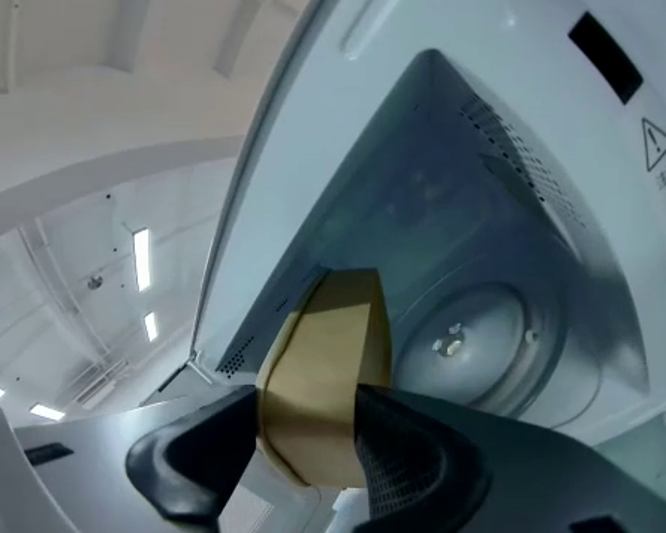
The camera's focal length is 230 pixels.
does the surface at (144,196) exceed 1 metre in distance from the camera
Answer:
Yes
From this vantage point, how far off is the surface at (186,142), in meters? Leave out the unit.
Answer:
1.21
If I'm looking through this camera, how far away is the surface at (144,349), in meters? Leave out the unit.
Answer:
4.37
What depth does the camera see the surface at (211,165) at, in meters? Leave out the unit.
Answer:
3.69
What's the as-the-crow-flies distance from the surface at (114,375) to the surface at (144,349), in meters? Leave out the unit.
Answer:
0.99
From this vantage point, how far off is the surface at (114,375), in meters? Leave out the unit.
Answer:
3.52
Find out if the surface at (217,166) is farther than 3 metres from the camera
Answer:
Yes
